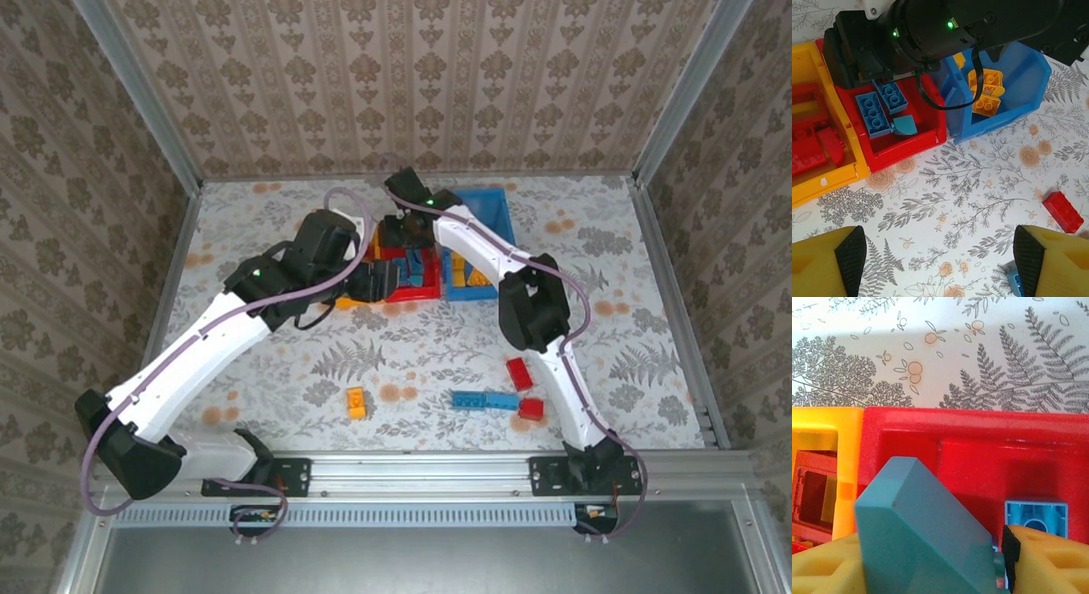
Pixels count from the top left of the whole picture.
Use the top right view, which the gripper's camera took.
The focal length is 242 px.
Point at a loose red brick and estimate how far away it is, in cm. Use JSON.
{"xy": [1063, 212], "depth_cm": 39.0}
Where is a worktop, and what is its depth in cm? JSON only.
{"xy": [982, 179], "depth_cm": 39.2}
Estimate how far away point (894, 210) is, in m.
0.343
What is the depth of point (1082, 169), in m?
0.450
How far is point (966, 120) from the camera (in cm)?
32.2
